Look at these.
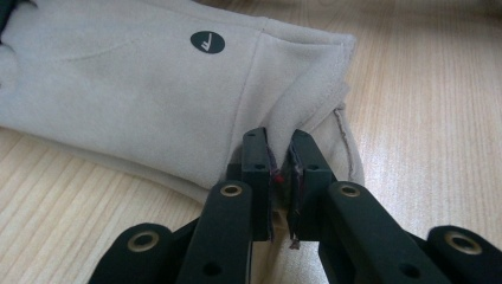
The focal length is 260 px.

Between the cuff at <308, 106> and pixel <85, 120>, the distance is 9 centimeters.
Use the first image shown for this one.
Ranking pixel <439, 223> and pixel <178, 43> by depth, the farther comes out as pixel <178, 43>.
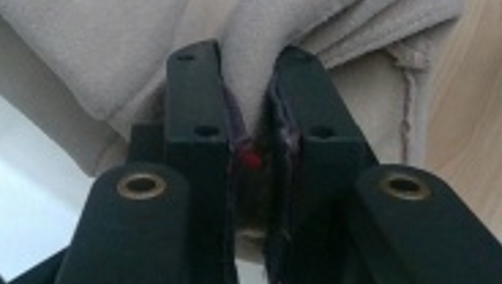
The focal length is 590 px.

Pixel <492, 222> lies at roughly 32 centimeters from the camera.
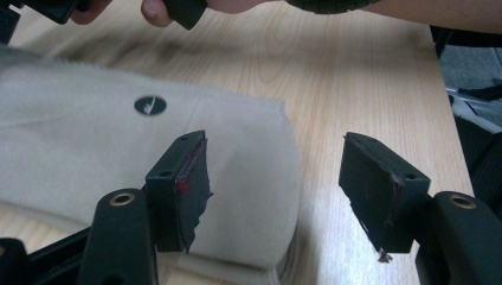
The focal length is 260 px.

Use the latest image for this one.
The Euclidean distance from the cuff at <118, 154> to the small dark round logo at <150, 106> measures 4 centimeters.
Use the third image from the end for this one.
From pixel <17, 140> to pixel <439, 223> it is 20 centimeters.
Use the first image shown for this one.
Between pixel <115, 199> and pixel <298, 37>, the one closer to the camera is pixel <115, 199>.
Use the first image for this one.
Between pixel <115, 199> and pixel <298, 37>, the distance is 12 centimeters.
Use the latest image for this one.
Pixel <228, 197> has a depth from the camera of 13 centimeters.
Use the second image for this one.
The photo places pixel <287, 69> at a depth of 10 centimeters.
